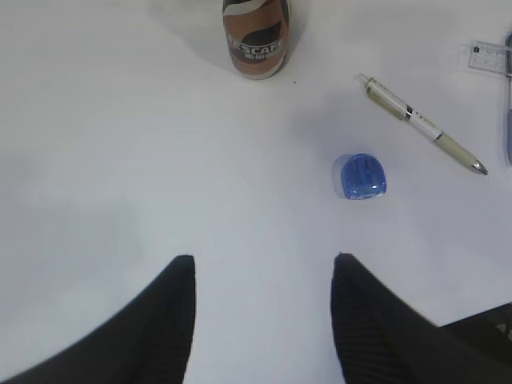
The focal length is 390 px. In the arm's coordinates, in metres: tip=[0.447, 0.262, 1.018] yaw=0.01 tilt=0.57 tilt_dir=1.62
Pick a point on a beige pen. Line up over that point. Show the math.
Beige pen: at (378, 92)
Spot straight below the gripper: (267, 266)
Offset right in the image ≈ 0.106 m
Offset up in the image ≈ 0.165 m
Image right, in the arm's axes = (cos(yaw), sin(yaw)) = (cos(0.01), sin(0.01)) = (1.000, 0.010)
Image up, in the arm's axes = (-sin(yaw), cos(yaw)) = (-0.010, 1.000)
Move = offset right · image right + offset up · image up = 0.106 · (1.000, 0.010) + 0.165 · (-0.010, 1.000) = (0.104, 0.166) m
Goal = tip + move = (0.447, 0.262) + (0.104, 0.166) = (0.551, 0.428) m
Distance to move = √(0.104² + 0.166²) = 0.196 m
Already lined up (within 0.02 m)? 0.196 ≥ 0.02, so no
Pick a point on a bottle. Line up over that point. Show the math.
Bottle: at (257, 24)
Spot straight below the gripper: (267, 266)
Offset right in the image ≈ -0.008 m
Offset up in the image ≈ 0.185 m
Image right, in the arm's axes = (cos(yaw), sin(yaw)) = (cos(0.01), sin(0.01)) = (1.000, 0.010)
Image up, in the arm's axes = (-sin(yaw), cos(yaw)) = (-0.010, 1.000)
Move = offset right · image right + offset up · image up = -0.008 · (1.000, 0.010) + 0.185 · (-0.010, 1.000) = (-0.010, 0.185) m
Goal = tip + move = (0.447, 0.262) + (-0.010, 0.185) = (0.437, 0.447) m
Distance to move = √((-0.010)² + 0.185²) = 0.185 m
Already lined up (within 0.02 m)? 0.185 ≥ 0.02, so no
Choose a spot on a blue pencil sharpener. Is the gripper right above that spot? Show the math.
Blue pencil sharpener: at (363, 178)
Spot straight below the gripper: (267, 266)
Offset right in the image ≈ 0.087 m
Offset up in the image ≈ 0.079 m
Image right, in the arm's axes = (cos(yaw), sin(yaw)) = (cos(0.01), sin(0.01)) = (1.000, 0.010)
Image up, in the arm's axes = (-sin(yaw), cos(yaw)) = (-0.010, 1.000)
Move = offset right · image right + offset up · image up = 0.087 · (1.000, 0.010) + 0.079 · (-0.010, 1.000) = (0.086, 0.080) m
Goal = tip + move = (0.447, 0.262) + (0.086, 0.080) = (0.533, 0.342) m
Distance to move = √(0.086² + 0.080²) = 0.117 m
Lined up (within 0.02 m)? 0.117 ≥ 0.02, so no
